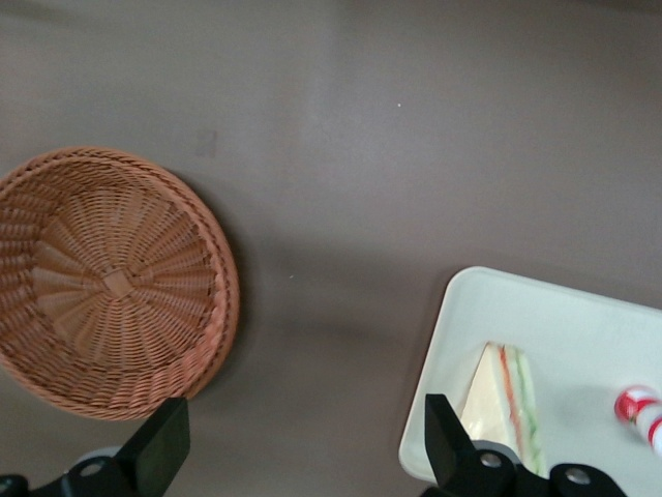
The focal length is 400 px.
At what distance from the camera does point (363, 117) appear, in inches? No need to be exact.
17 inches.
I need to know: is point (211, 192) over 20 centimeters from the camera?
Yep.
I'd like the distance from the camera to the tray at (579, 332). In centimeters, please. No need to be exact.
45 centimeters.
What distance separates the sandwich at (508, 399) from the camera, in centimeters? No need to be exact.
42 centimeters.
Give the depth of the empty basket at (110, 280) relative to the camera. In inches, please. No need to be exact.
18 inches.
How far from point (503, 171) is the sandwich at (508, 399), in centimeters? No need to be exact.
24 centimeters.
